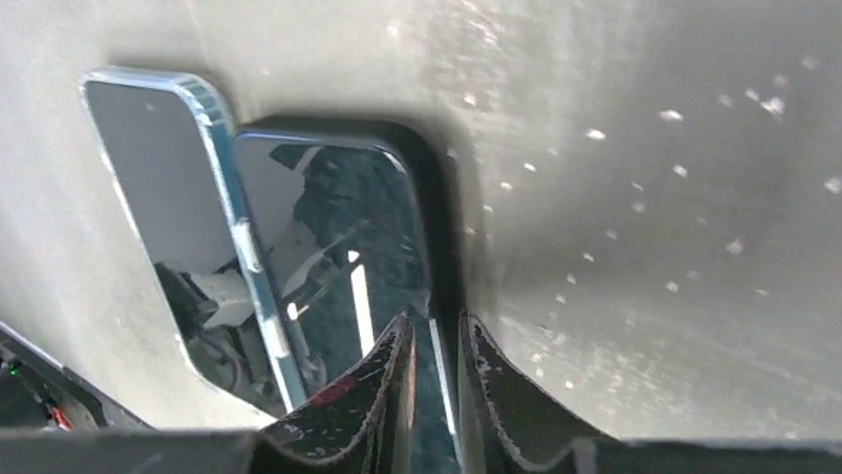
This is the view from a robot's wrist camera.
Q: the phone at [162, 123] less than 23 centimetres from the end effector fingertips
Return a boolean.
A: true
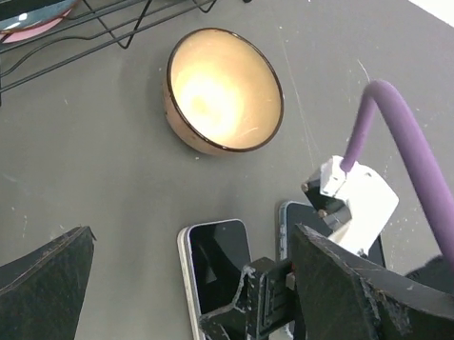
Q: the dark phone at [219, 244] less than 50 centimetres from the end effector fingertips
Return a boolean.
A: true
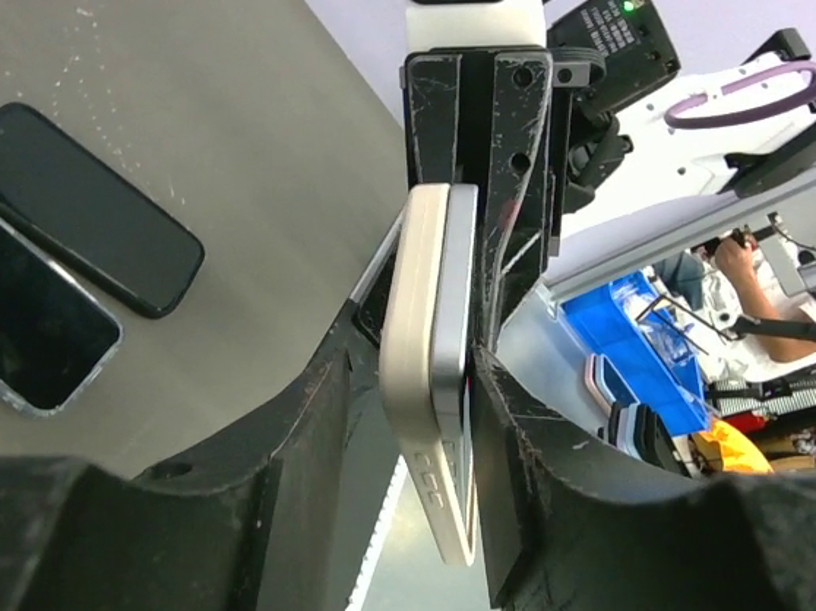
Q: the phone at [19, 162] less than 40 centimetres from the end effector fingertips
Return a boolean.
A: true
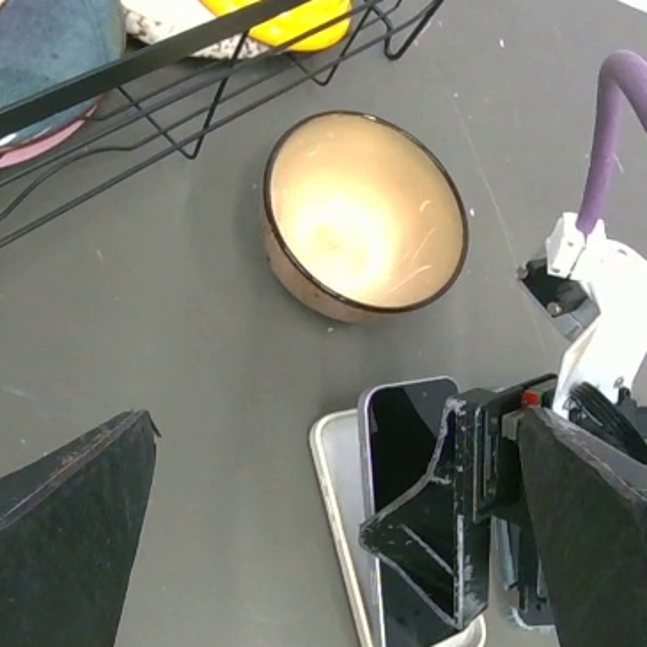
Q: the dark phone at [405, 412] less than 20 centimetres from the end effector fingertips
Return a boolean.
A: false
